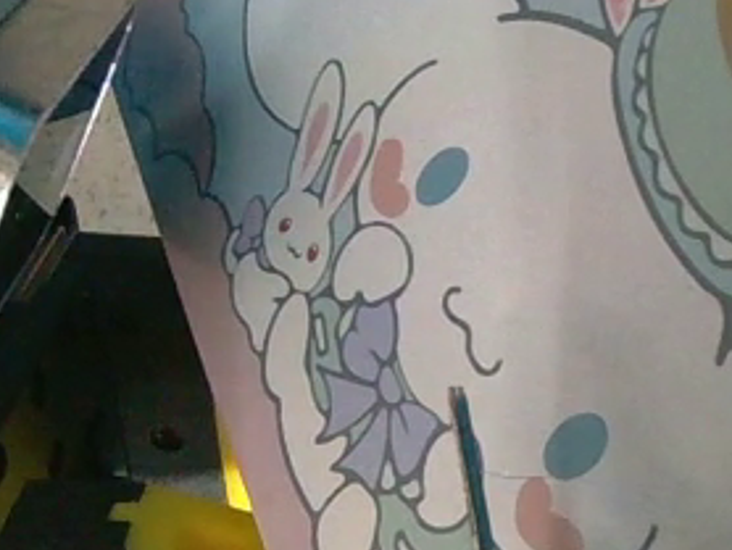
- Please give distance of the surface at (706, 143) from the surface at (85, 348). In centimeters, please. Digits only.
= 10.9
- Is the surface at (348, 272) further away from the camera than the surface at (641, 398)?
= Yes
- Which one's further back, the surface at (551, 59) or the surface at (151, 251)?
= surface at (151, 251)
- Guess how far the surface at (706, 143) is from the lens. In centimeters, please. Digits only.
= 9.6
